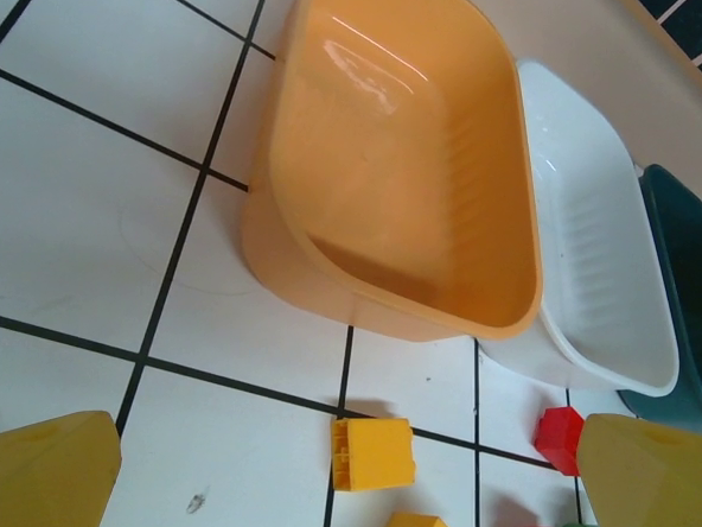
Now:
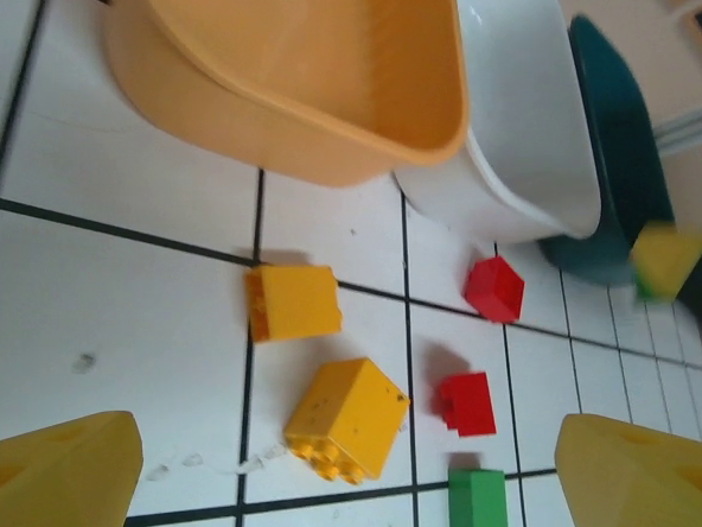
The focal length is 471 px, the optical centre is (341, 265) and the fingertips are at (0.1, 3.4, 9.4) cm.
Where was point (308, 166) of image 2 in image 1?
[393, 329]
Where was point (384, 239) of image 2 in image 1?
[457, 386]
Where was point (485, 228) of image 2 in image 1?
[556, 379]
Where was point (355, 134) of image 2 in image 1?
[437, 319]
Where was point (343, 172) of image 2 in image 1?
[423, 334]
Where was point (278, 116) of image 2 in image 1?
[374, 303]
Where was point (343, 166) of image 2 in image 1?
[424, 332]
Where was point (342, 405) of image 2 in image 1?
out of view
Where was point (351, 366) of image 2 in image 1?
[421, 523]
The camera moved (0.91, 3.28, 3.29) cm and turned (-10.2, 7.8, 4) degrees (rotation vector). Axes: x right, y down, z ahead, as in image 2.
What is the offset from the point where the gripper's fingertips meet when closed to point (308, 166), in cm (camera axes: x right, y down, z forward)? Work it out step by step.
In image 1: (393, 329)
Lens distortion: small
Without the rotation = (393, 329) rotated by (10.2, -7.8, -4) degrees = (330, 243)
Shift in y = 243 - 166 = 77 px
Pixels from centre = 243 - 265 = -22 px
Depth = (focal length * move down - pixels from centre * move ahead) / shift = (471 * 3.28 - (-22) * 3.29) / 77 = (1544.88 - (-72.38)) / 77 = 1617.26 / 77 = 21.0 cm
Right of the camera = (x - centre x) * depth / focal length = (308 - 341) * 21.0 / 471 = -1.5 cm
Down from the camera = (y - centre y) * depth / focal length = (166 - 265) * 21.0 / 471 = -4.4 cm
From the fingertips = (right, down, depth) - fingertips = (-1.5, -4.4, 21.0) - (0.1, 3.4, 9.4) = (-1.6, -7.8, 11.6) cm
Between the fingers? no
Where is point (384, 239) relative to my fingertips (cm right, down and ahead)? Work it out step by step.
In image 1: (457, 386)
Lens distortion: small
Without the rotation = (457, 386) rotated by (10.2, -7.8, -4) degrees = (393, 292)
Shift in y = 292 - 239 = 53 px
Pixels from centre = 292 - 265 = 27 px
Depth = (focal length * move down - pixels from centre * move ahead) / shift = (471 * 3.28 - 27 * 3.29) / 53 = (1544.88 - 88.83) / 53 = 1456.05 / 53 = 27.5 cm
Right of the camera = (x - centre x) * depth / focal length = (384 - 341) * 27.5 / 471 = 2.5 cm
Down from the camera = (y - centre y) * depth / focal length = (239 - 265) * 27.5 / 471 = -1.5 cm
From the fingertips = (right, down, depth) - fingertips = (2.5, -1.5, 27.5) - (0.1, 3.4, 9.4) = (2.4, -4.9, 18.1) cm
Between the fingers? no
